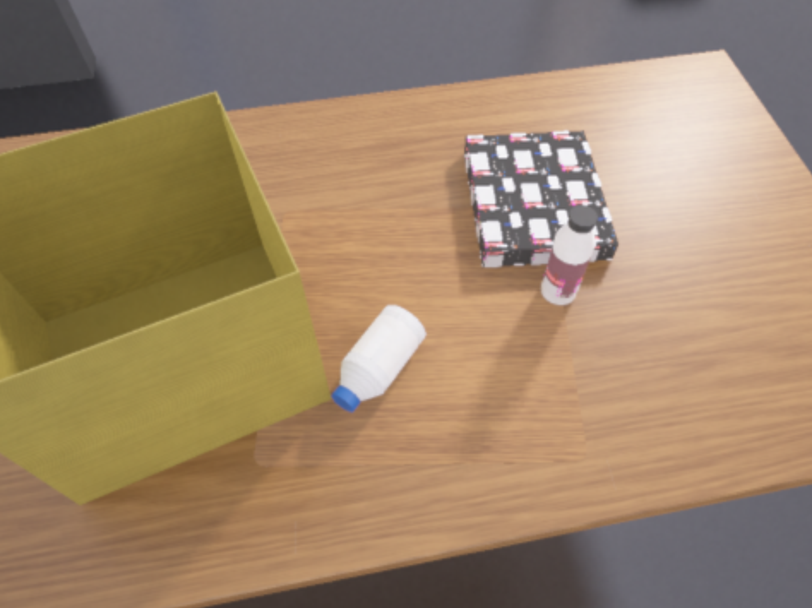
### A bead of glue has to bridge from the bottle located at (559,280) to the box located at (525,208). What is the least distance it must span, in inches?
0.7

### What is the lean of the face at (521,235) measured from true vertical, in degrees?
90

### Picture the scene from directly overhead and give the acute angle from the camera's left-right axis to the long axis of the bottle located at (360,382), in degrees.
56

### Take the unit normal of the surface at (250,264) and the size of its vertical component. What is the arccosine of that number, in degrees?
0

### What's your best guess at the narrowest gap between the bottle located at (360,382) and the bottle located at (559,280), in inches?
6.5

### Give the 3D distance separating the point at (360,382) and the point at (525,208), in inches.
12.9

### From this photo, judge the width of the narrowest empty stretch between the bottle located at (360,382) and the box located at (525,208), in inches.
5.4

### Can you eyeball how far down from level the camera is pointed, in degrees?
58

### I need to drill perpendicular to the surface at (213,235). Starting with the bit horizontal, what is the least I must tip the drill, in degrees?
0

